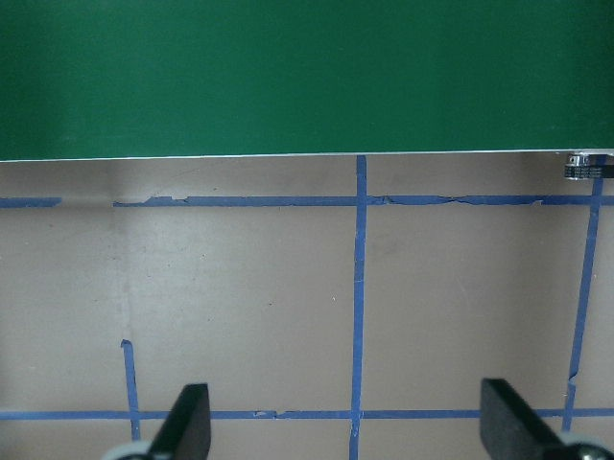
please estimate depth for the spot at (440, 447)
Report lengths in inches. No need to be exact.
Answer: 20in
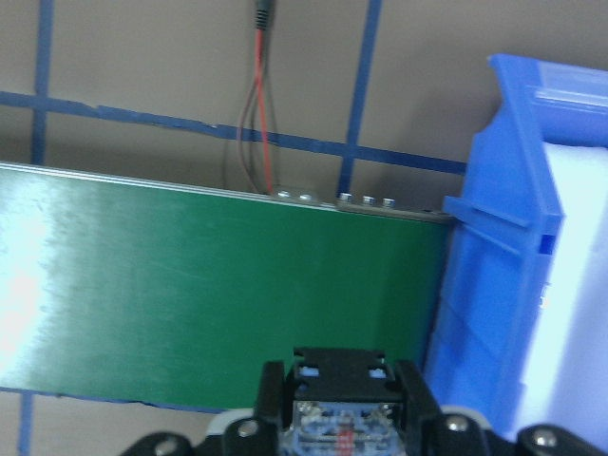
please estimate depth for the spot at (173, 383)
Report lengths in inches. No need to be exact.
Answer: 12in
